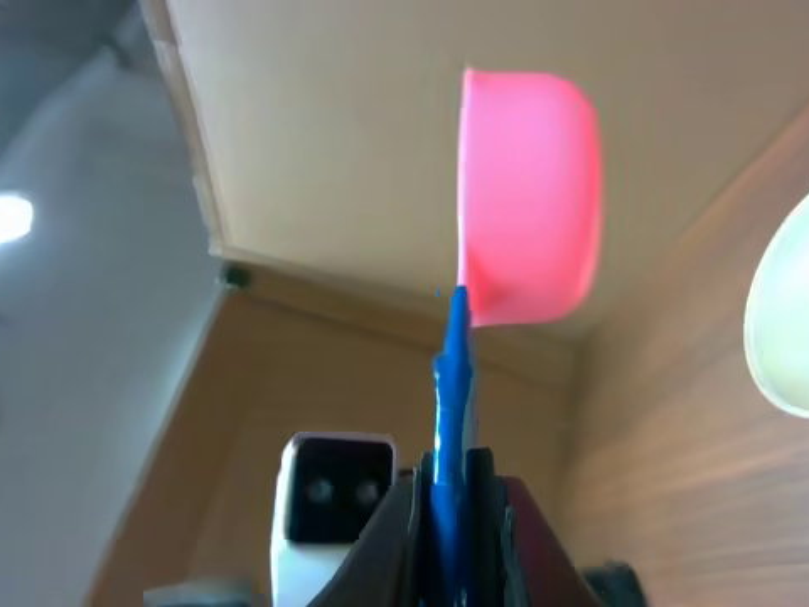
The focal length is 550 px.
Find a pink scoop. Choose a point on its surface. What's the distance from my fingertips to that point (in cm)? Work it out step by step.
Where the fingertips would meet: pixel (460, 503), depth ~ 9.5 cm
Pink scoop: pixel (528, 125), depth ~ 12.6 cm
Forward = object depth - fingertip depth = 12.6 - 9.5 = 3.1 cm
Right of the fingertips ~ 1.6 cm
Down from the fingertips ~ -7.6 cm
Distance = sqrt(forward**2 + right**2 + down**2) = sqrt(3.1**2 + 1.6**2 + (-7.6)**2) = 8.4 cm
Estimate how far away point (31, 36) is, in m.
1.854
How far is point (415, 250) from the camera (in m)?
1.016
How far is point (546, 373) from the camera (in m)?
1.147
